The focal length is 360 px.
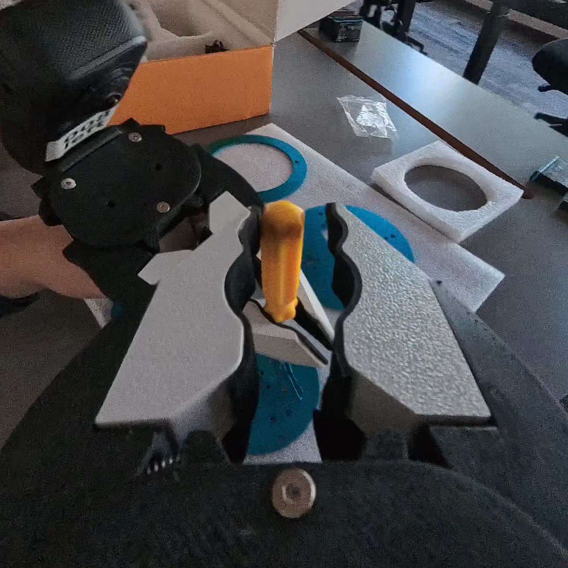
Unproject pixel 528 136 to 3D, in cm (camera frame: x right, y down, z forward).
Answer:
(33.4, -20.5, 45.6)

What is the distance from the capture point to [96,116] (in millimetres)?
148

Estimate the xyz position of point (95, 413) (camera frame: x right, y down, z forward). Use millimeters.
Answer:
(-33, 22, 69)

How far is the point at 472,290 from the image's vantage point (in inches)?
11.81

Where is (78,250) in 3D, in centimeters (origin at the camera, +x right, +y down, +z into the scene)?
(-9.2, -1.7, 16.7)

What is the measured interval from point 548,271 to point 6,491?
0.388 m

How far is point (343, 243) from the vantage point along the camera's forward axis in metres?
0.107

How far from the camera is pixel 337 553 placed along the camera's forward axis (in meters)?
0.049

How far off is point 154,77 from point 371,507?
411mm

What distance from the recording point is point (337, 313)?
28.0 cm

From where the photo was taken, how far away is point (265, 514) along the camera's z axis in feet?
0.173

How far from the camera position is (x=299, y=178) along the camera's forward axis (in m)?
0.371

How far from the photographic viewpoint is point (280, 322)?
0.185 meters

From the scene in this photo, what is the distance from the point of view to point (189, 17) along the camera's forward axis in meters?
0.504
